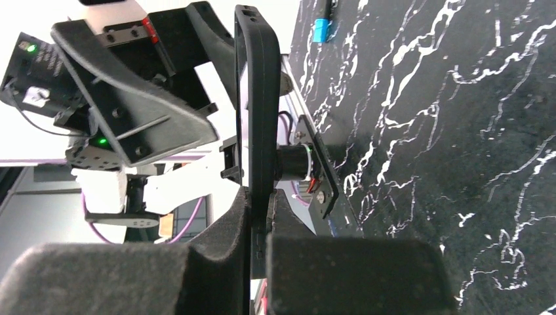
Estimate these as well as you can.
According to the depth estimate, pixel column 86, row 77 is 18.2 centimetres from the camera.
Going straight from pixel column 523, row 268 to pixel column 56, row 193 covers 364.2 centimetres.
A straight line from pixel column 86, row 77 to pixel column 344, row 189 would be 31.1 centimetres long.
